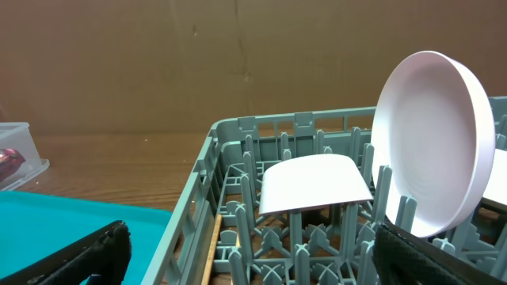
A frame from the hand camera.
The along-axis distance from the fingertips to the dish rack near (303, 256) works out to 0.069 m.
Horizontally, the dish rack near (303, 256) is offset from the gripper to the right.
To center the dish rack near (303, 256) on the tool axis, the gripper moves 0.039 m right and 0.088 m down.
